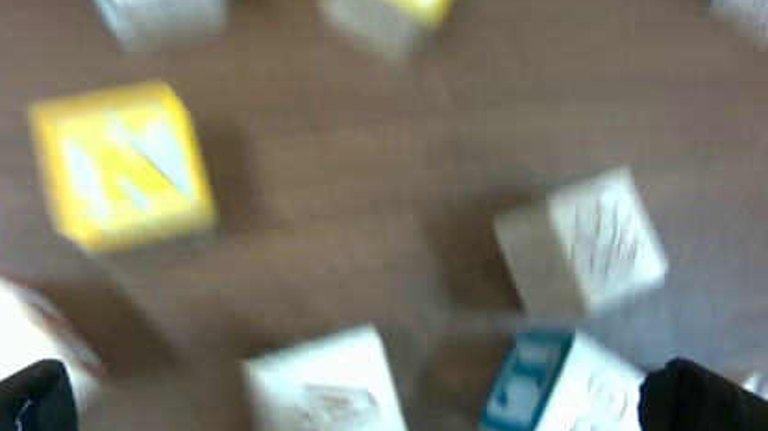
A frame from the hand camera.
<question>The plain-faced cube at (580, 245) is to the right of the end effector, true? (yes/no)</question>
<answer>Yes</answer>
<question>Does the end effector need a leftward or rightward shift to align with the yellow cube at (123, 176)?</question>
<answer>Left</answer>
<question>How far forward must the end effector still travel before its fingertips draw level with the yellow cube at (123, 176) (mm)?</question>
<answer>45 mm</answer>
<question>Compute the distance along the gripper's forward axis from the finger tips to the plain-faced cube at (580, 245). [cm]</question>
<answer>6.2 cm</answer>
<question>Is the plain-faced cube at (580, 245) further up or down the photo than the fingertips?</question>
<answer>Up</answer>
